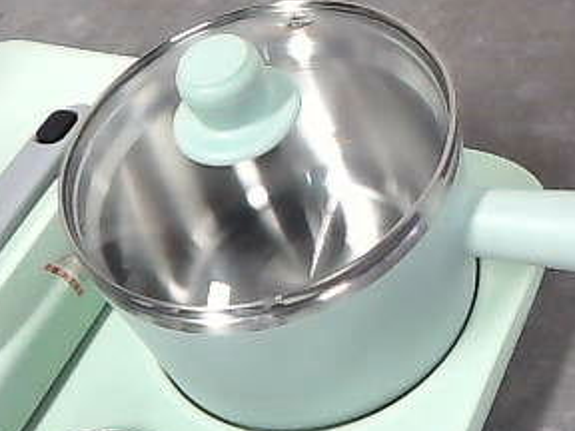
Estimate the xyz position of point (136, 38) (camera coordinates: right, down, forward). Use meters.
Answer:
(-0.108, -0.126, 0.659)

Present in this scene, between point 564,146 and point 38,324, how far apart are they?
28.8 cm

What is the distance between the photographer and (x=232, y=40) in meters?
0.320

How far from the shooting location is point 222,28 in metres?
0.376

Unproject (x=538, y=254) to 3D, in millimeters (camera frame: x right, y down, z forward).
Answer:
(90, 14, 325)

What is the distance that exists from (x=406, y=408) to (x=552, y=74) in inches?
9.97

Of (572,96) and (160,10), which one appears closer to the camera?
(572,96)

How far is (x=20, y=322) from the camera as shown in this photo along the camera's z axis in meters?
0.395

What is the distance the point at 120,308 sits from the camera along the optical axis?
0.326 m

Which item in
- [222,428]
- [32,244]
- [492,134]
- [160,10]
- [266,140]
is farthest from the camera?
[160,10]

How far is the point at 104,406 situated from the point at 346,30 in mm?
193

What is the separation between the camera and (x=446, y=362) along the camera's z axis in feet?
1.196

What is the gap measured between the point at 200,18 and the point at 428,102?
0.350 meters

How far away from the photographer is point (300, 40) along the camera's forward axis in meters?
0.365

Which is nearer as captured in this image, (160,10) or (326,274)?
(326,274)

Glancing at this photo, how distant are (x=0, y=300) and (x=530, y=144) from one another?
289 mm

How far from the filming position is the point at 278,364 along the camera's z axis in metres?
0.320

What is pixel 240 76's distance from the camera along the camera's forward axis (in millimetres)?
312

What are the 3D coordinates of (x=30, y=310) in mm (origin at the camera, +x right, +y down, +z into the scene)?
(-114, 42, 399)

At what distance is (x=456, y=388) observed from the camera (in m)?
0.356

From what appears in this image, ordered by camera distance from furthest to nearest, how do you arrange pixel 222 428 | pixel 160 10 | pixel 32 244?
1. pixel 160 10
2. pixel 32 244
3. pixel 222 428

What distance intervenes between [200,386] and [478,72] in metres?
0.283

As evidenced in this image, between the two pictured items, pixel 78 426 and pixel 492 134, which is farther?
pixel 492 134
